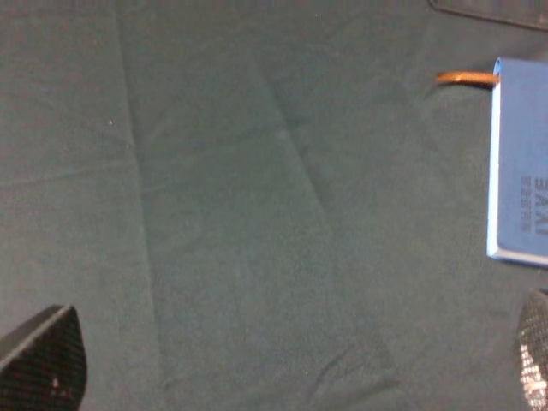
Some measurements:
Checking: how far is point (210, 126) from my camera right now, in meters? Around 0.392 meters.
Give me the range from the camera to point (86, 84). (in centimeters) Around 40.5 centimeters.
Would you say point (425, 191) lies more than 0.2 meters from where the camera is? Yes.
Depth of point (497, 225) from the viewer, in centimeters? Around 34.6 centimeters.
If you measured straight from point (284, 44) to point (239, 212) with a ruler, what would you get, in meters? Around 0.150 meters.
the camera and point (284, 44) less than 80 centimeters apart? Yes.
